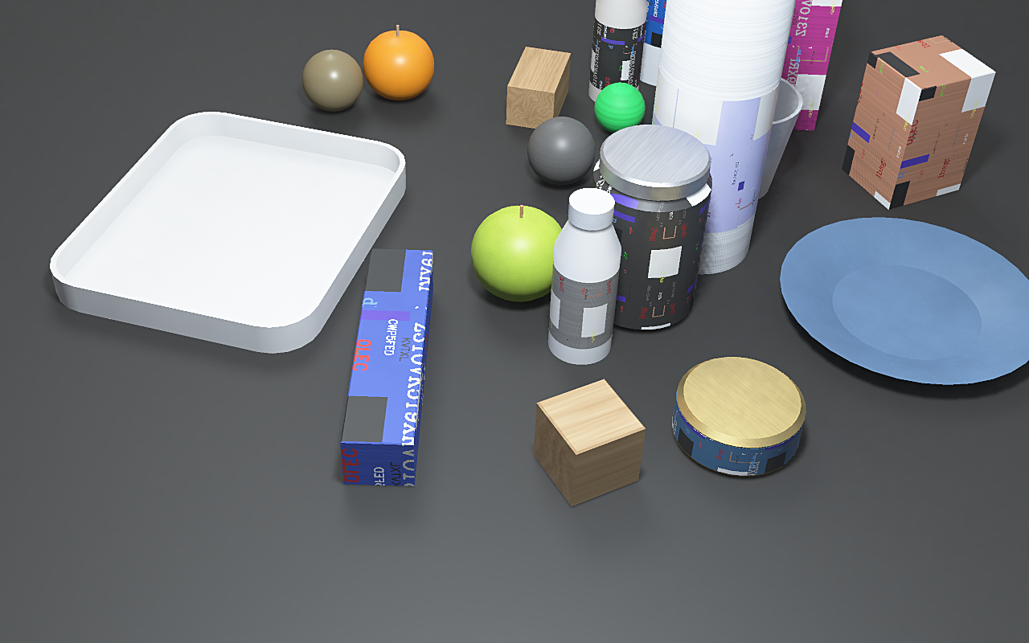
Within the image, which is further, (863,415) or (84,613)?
(863,415)

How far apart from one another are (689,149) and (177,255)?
399 mm

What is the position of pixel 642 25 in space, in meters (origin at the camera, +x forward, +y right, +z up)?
(1.135, 0.113, 0.262)

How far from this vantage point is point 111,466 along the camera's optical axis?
0.83 meters

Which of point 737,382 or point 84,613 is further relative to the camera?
point 737,382

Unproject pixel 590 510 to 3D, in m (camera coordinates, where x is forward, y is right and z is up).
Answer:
(0.810, 0.048, -0.120)

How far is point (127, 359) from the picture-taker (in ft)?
2.96

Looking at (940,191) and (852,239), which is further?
(940,191)

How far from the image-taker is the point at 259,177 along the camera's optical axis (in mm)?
1070

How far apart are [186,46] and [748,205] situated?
0.59 m

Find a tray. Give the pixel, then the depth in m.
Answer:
[233, 231], 1.013 m

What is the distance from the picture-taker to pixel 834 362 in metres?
0.92

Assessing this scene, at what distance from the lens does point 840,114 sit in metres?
1.18

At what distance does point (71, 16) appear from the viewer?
4.184ft

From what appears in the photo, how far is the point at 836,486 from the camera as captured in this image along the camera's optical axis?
833mm

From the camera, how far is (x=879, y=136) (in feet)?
3.46

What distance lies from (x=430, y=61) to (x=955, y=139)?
0.46 meters

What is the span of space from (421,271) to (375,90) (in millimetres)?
298
